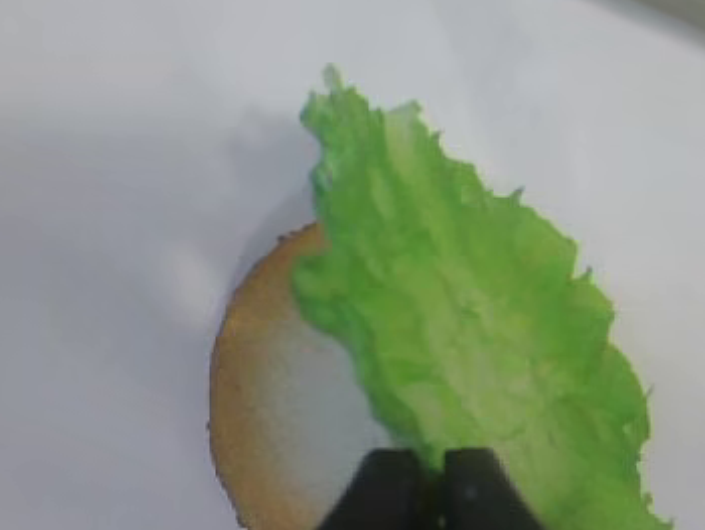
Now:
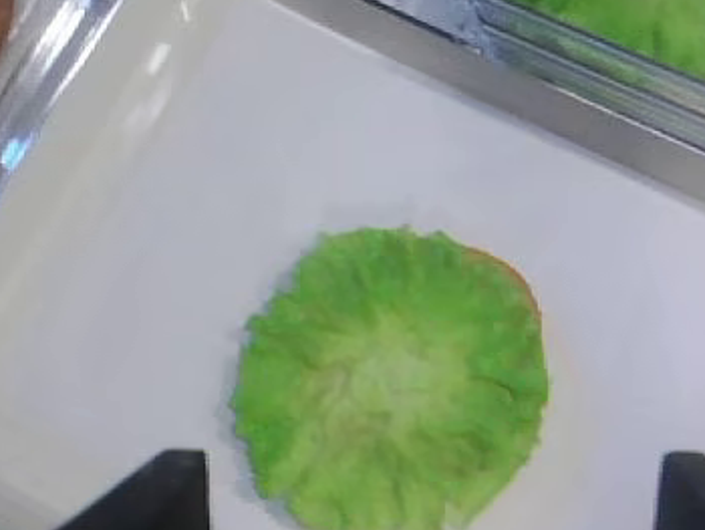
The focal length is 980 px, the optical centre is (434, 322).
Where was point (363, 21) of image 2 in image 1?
out of view
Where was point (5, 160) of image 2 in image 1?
out of view
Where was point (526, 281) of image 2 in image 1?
[578, 266]
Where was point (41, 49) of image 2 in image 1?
out of view
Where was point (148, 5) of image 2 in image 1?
out of view
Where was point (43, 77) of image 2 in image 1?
out of view
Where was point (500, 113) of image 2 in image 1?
out of view
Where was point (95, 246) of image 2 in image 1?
out of view
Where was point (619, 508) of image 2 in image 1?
out of view
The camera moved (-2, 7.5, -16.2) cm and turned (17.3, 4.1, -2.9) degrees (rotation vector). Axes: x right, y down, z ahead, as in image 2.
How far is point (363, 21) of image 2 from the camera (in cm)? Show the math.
In image 1: out of view, so can't triangulate
Estimated depth ≈ 40.5 cm
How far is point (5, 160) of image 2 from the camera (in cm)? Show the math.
In image 1: out of view, so can't triangulate
Estimated depth ≈ 41.1 cm
